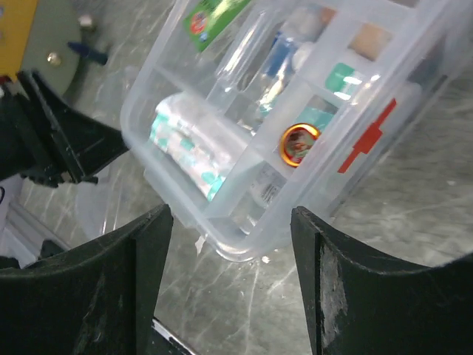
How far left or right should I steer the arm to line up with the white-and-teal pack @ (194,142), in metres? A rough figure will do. 0.03 m to the left
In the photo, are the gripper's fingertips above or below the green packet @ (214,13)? below
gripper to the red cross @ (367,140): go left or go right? right
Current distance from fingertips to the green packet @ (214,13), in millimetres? 134 mm
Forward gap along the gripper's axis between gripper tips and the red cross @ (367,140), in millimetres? 63 mm
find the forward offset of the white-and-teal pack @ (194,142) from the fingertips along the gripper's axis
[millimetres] 55 mm
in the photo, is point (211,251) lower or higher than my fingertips lower
